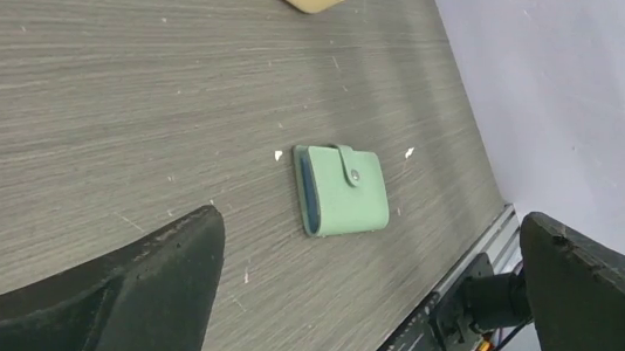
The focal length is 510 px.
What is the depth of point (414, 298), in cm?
52.8
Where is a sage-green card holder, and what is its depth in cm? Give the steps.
Position in the image: (338, 172)
Opposite edges: (336, 145), (347, 233)
Size in pixels = sqrt((347 - 336)^2 + (233 - 145)^2) = 89 px
Real size ≈ 7.7 cm
Distance = focal length * real size / size in pixels = 510 * 7.7 / 89 = 44.1 cm
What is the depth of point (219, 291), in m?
0.325
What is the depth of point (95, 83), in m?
0.291
